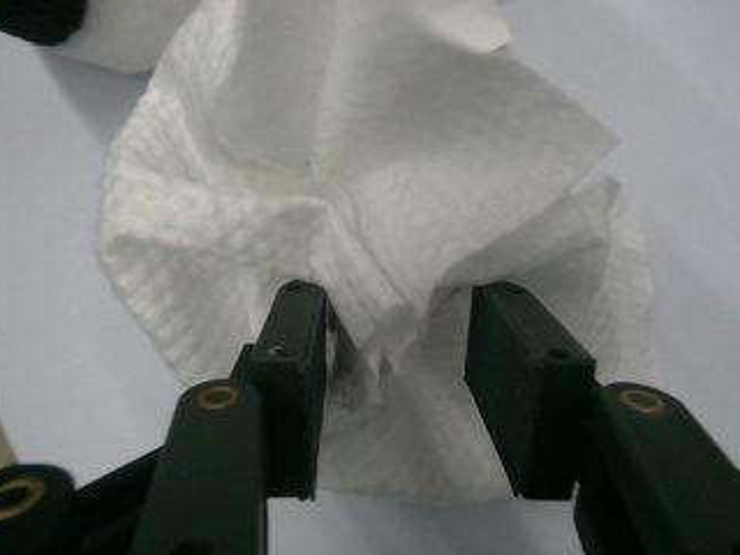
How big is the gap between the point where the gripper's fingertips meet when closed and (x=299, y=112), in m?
0.050

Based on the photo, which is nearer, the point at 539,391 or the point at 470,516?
the point at 539,391

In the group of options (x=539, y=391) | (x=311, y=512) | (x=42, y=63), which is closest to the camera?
(x=539, y=391)

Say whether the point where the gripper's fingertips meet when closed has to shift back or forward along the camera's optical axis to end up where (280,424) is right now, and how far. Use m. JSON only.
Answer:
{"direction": "back", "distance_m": 0.041}

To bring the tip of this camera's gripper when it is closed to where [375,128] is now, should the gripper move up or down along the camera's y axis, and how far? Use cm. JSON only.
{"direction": "up", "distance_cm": 3.8}

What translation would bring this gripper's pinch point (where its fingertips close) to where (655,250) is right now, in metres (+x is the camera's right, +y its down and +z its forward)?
(0.072, -0.014, 0.024)

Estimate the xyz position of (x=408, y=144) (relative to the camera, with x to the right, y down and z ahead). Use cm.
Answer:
(0.8, -2.8, 10.6)

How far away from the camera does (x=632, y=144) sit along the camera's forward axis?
147mm

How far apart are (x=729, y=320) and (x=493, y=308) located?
0.276 ft

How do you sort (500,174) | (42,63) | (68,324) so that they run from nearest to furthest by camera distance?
(500,174) → (68,324) → (42,63)

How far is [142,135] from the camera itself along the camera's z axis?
0.119 metres

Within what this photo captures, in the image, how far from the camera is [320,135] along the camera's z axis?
0.113m

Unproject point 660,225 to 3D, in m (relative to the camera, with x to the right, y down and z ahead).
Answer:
(0.079, -0.014, 0.140)

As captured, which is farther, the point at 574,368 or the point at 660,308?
the point at 660,308

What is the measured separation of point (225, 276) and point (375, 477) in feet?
0.174

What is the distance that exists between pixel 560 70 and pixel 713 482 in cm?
13.3

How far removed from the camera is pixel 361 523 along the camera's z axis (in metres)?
0.109

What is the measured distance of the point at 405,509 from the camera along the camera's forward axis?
0.107 m

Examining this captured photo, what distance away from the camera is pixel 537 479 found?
0.071 m

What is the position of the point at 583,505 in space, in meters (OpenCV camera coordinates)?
(0.029, 0.031, 0.069)

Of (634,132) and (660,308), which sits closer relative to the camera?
(660,308)

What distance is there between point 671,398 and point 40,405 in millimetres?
153

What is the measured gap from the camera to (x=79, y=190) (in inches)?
6.12

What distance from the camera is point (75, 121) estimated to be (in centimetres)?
16.2

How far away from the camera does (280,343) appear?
7.7 cm

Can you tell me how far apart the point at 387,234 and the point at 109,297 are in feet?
0.306

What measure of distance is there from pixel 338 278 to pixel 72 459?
9.7 cm
